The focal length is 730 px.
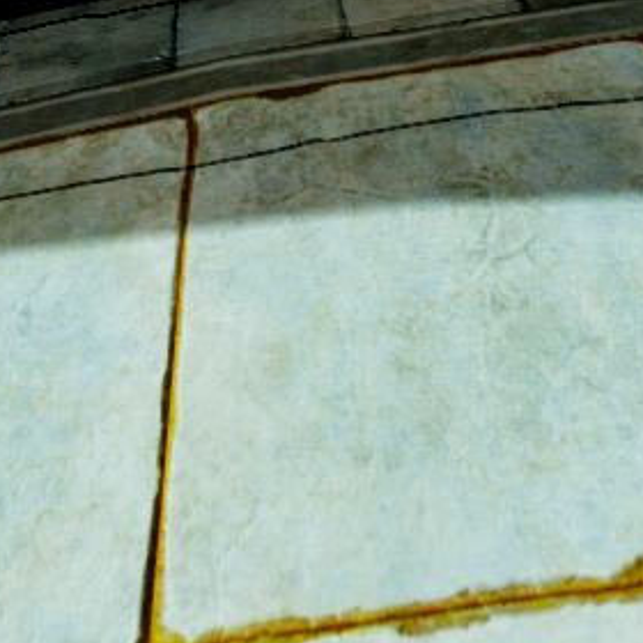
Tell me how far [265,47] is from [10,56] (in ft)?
2.28

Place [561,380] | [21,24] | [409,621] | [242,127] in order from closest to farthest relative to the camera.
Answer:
[409,621] < [561,380] < [242,127] < [21,24]

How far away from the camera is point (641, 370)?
948 millimetres

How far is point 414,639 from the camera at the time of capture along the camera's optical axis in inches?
32.1

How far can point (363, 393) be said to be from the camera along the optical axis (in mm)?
1008

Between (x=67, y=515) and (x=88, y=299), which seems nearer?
(x=67, y=515)

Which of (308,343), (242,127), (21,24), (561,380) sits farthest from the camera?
(21,24)

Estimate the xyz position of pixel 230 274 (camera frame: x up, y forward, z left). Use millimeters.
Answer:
(84, 1197, 142)

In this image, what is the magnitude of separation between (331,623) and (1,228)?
3.07 ft

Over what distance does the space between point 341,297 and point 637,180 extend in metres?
0.53

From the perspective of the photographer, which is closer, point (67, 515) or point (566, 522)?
point (566, 522)

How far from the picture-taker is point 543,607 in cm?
81

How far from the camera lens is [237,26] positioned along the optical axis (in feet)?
5.81

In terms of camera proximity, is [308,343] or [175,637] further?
[308,343]

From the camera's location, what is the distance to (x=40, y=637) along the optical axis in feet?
2.94

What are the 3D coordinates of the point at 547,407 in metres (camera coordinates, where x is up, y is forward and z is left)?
(-0.10, 0.94, -0.28)

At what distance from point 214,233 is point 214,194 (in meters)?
0.11

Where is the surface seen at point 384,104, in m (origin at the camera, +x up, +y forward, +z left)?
(0.44, 1.43, -0.13)

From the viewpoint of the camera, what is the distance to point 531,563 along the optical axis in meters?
0.84

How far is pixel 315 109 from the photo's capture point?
1465mm

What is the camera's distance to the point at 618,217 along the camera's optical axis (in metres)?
1.12

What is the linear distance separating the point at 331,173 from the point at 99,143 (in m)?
0.53

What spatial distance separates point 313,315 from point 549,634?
0.51m
